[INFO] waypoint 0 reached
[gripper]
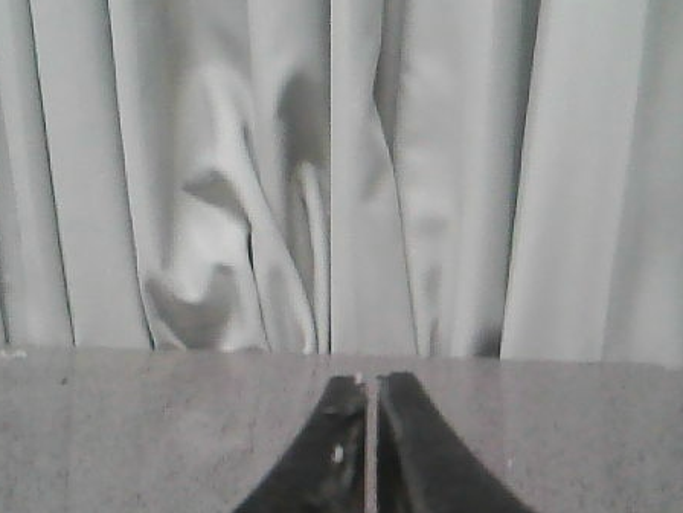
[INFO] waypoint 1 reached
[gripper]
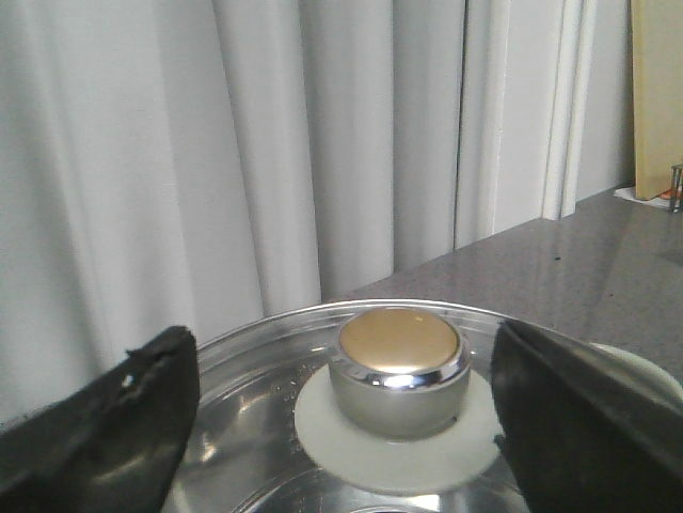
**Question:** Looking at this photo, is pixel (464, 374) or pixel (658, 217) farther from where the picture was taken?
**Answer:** pixel (658, 217)

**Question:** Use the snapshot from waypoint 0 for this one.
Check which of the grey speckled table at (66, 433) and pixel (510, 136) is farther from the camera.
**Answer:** pixel (510, 136)

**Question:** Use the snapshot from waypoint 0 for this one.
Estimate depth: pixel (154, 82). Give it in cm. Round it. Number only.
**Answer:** 67

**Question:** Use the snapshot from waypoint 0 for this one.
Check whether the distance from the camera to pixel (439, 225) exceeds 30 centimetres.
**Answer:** Yep.

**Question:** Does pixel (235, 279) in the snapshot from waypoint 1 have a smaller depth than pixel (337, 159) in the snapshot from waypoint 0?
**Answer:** Yep.

